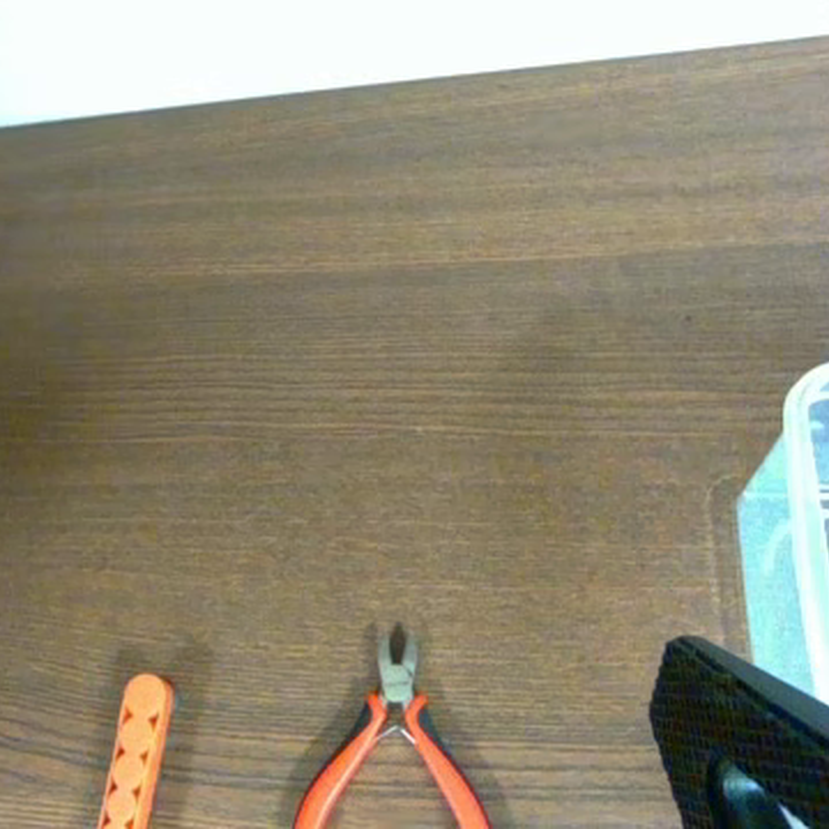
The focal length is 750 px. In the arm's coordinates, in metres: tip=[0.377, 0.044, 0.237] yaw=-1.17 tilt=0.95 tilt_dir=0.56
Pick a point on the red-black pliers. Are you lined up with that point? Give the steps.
Red-black pliers: at (399, 698)
Going straight down, the gripper lands at: (427, 764)
Error right in the image ~ -0.010 m
Error up in the image ~ 0.026 m
Image right, in the arm's axes = (cos(yaw), sin(yaw)) = (cos(-1.17), sin(-1.17)) = (0.390, -0.921)
Image up, in the arm's axes = (-sin(yaw), cos(yaw)) = (0.921, 0.390)
Move = error right * image right + error up * image up = -0.010 * (0.390, -0.921) + 0.026 * (0.921, 0.390) = (0.020, 0.019) m
Goal = tip + move = (0.377, 0.044) + (0.020, 0.019) = (0.397, 0.063) m
Length of the move = sqrt(0.020**2 + 0.019**2) = 0.028 m
Lined up (within 0.02 m)? 0.028 >= 0.02, so no
